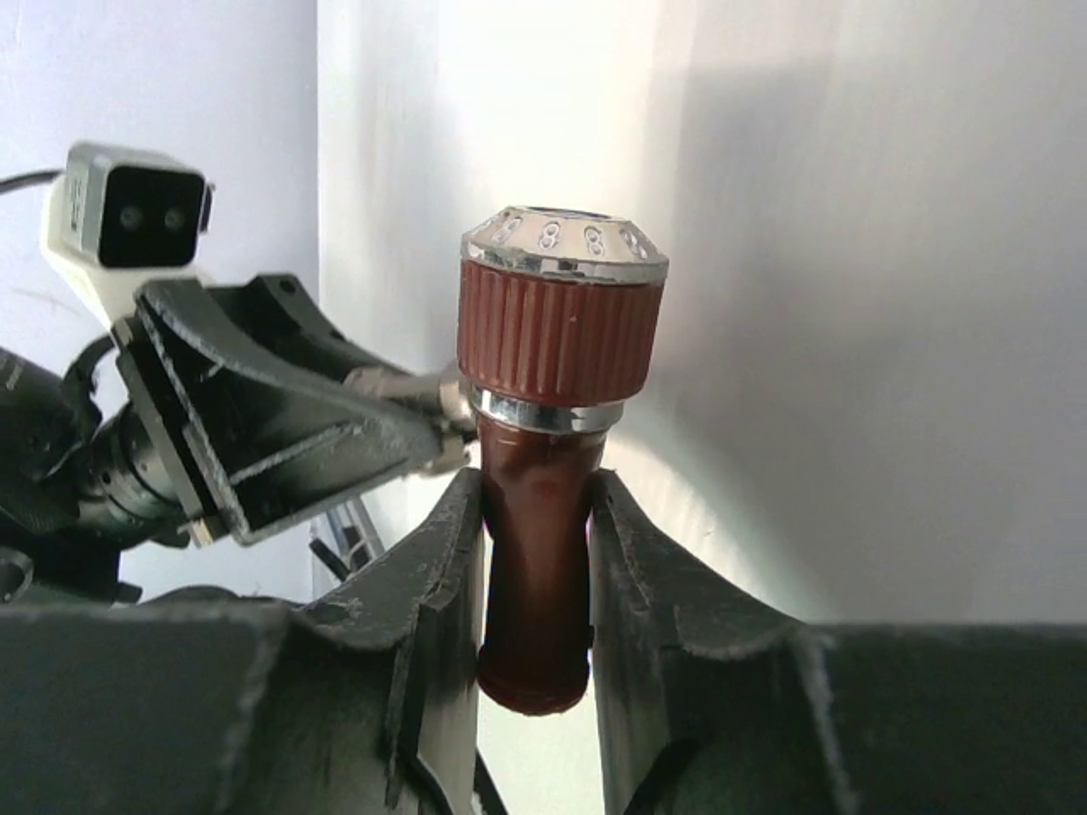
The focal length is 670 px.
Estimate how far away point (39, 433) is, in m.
0.262
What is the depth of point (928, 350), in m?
0.100
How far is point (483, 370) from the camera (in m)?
0.118
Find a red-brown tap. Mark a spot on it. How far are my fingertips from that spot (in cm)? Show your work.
Where the fingertips would meet: at (540, 482), depth ≈ 14.9 cm
Red-brown tap: at (561, 284), depth ≈ 10.8 cm
Ahead = object depth - fingertip depth = 10.8 - 14.9 = -4.1 cm
Right of the fingertips ≈ 0.4 cm
Down from the fingertips ≈ -3.7 cm
Distance = √(ahead² + right² + down²) = √((-4.1)² + 0.4² + (-3.7)²) = 5.5 cm
